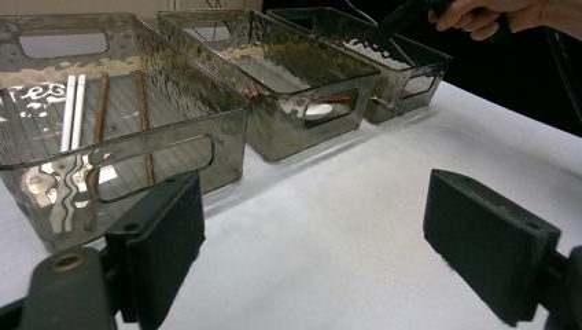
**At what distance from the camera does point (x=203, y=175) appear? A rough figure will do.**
The depth of point (x=203, y=175) is 0.24 meters.

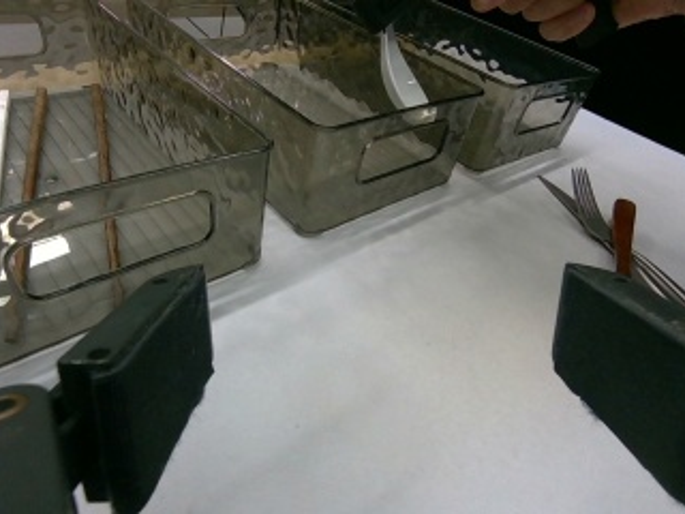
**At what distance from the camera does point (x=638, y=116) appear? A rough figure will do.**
The depth of point (x=638, y=116) is 0.62 meters.

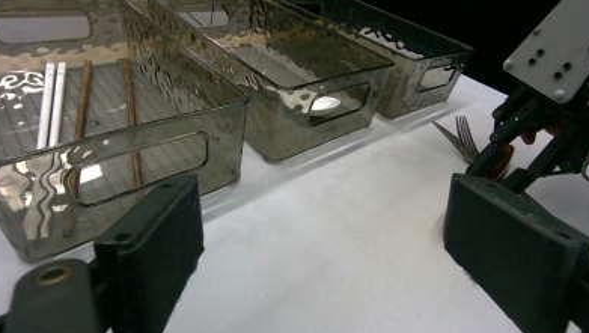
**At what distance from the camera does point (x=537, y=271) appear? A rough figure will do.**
The depth of point (x=537, y=271) is 0.07 meters.

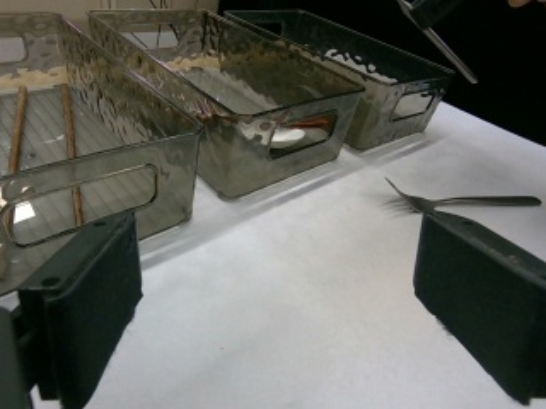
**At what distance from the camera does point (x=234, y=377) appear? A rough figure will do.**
The depth of point (x=234, y=377) is 0.19 meters.

